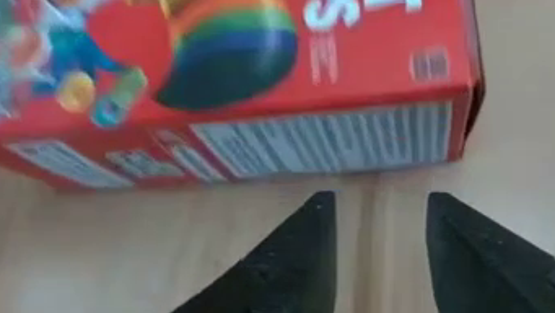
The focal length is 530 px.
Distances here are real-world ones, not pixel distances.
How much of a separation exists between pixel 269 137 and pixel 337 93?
23mm

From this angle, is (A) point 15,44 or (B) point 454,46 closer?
(B) point 454,46

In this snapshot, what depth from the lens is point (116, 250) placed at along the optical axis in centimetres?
15.6

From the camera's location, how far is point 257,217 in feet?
0.48

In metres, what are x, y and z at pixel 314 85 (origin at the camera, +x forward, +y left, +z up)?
(0.104, -0.008, 0.014)

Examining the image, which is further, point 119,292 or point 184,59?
point 119,292

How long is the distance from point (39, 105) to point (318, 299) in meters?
0.08

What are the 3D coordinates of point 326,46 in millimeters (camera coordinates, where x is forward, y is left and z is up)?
(107, -10, 23)

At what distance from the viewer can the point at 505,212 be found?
13.0cm

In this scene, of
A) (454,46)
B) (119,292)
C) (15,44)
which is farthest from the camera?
(119,292)

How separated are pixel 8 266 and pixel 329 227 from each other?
11.5cm

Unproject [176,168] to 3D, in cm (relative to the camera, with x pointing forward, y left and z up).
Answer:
(14.1, 2.6, -0.3)

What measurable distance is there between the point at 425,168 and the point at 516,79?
0.119 feet

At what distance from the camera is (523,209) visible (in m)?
0.13

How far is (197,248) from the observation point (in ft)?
0.49

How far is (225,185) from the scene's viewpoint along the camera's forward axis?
0.15 m

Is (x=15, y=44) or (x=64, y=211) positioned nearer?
(x=15, y=44)

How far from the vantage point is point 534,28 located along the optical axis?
0.14 m

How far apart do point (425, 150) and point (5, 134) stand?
9.5 cm

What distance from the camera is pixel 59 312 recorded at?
155mm

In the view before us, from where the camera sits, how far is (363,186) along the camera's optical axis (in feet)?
0.47

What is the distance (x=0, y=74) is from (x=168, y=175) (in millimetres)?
46

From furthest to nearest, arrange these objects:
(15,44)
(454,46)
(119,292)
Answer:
(119,292)
(15,44)
(454,46)
